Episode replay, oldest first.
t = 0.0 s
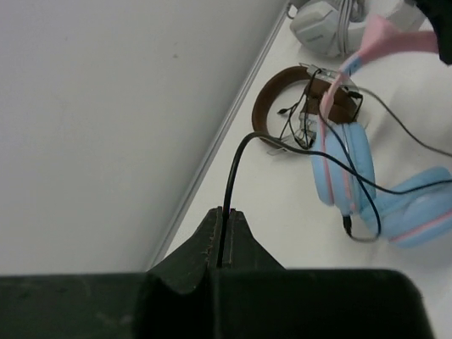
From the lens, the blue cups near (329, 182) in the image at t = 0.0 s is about thirty-one centimetres away.
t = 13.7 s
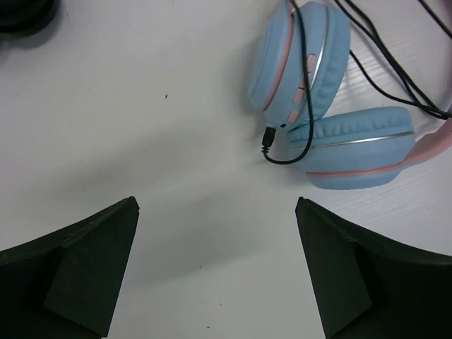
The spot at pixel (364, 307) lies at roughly eight centimetres from the camera.
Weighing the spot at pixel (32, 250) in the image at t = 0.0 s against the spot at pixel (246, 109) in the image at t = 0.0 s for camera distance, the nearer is the spot at pixel (32, 250) in the image at t = 0.0 s.
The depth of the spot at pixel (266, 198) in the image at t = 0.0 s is fifty-five centimetres.
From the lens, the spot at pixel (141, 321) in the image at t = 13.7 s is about twenty-eight centimetres away.
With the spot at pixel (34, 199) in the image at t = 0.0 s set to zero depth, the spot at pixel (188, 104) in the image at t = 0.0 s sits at twelve centimetres.
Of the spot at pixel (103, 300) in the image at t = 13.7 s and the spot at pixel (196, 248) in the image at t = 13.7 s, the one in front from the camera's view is the spot at pixel (103, 300) in the image at t = 13.7 s.
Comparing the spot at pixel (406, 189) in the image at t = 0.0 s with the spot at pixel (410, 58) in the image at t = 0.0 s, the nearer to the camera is the spot at pixel (406, 189) in the image at t = 0.0 s.
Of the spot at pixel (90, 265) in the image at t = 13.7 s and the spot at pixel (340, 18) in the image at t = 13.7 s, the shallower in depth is the spot at pixel (90, 265) in the image at t = 13.7 s.
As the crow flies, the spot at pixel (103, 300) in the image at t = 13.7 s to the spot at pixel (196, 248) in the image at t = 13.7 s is sixteen centimetres.
